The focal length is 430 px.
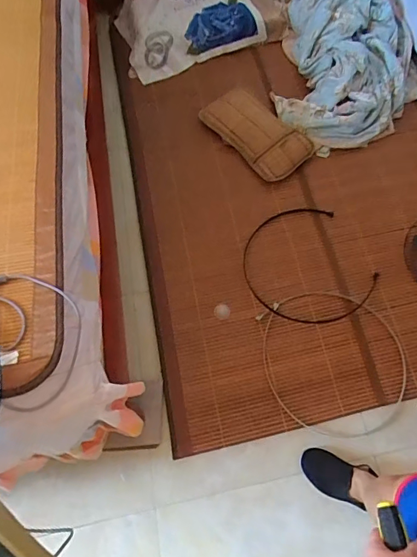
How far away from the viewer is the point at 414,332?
1243mm

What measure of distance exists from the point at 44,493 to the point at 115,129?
4.119 ft

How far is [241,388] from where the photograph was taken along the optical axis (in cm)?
124.7

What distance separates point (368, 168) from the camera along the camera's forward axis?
1456 mm

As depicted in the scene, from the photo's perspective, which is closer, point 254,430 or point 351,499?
point 351,499

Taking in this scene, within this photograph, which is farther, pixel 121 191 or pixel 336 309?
pixel 121 191

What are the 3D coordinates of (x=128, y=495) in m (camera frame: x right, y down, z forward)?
(-0.200, 0.544, 1.136)

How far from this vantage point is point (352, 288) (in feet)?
4.300

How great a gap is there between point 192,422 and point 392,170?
1.075 metres

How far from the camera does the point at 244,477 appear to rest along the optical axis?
1.161 meters

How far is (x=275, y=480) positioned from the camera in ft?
3.773

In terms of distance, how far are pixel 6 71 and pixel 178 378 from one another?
947mm

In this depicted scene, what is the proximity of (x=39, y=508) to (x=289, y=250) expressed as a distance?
968 mm

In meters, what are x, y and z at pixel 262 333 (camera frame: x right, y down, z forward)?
(0.165, 0.164, 1.289)

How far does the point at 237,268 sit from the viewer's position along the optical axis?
1.355 meters

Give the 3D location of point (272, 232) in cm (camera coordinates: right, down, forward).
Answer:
(21.0, -15.3, 138.3)

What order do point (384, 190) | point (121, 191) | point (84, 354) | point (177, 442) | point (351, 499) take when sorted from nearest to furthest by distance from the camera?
point (84, 354) < point (351, 499) < point (177, 442) < point (384, 190) < point (121, 191)

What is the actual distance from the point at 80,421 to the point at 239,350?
0.576m

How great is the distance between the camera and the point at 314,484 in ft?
3.683

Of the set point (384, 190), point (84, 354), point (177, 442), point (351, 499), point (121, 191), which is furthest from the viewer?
point (121, 191)

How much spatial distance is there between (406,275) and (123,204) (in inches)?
39.31

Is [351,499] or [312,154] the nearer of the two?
[351,499]

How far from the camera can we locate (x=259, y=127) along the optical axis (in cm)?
154.5
